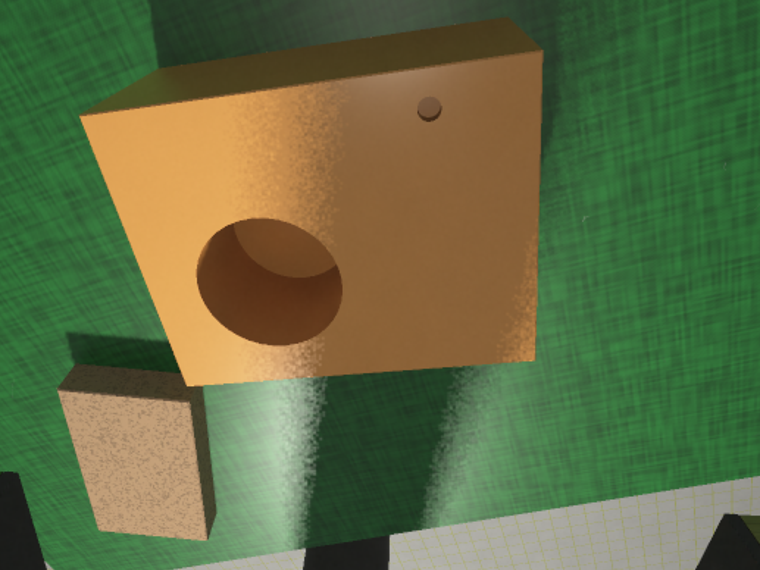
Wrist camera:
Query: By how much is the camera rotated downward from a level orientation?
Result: 60 degrees
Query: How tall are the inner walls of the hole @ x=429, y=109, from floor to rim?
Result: 0.5 centimeters
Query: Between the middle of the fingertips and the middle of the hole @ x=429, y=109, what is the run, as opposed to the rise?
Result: 3.7 centimeters
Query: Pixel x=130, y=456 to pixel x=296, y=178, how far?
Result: 22.9 centimeters
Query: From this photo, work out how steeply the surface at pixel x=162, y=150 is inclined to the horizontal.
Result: 0 degrees
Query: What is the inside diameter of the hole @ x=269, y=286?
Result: 5.4 centimeters
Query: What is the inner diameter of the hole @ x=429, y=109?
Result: 0.7 centimeters
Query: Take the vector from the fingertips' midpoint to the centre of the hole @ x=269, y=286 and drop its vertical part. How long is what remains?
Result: 5.3 centimeters
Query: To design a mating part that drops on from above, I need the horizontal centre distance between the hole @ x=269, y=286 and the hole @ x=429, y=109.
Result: 8.4 centimeters
